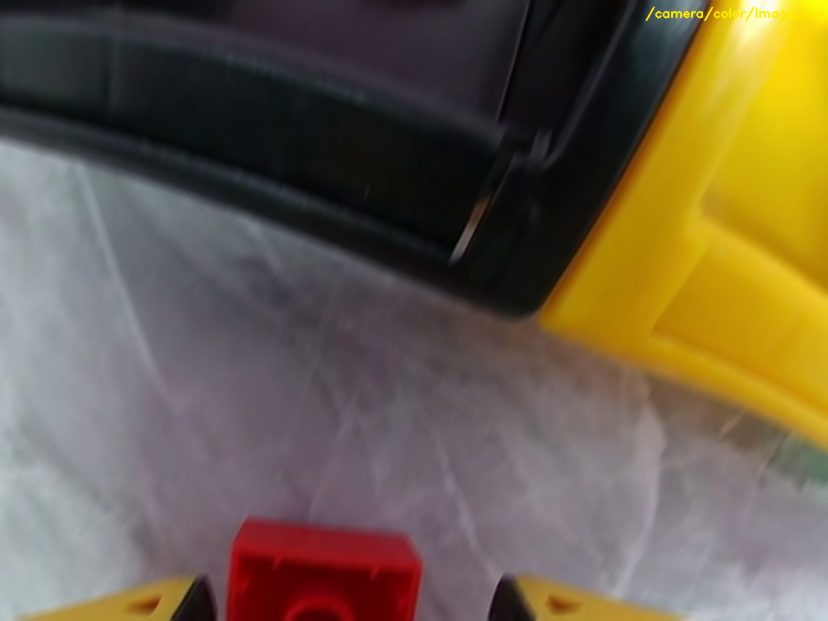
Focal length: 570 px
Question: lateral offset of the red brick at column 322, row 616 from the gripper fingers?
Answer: Left 7 mm

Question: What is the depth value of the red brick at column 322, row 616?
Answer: 88 mm

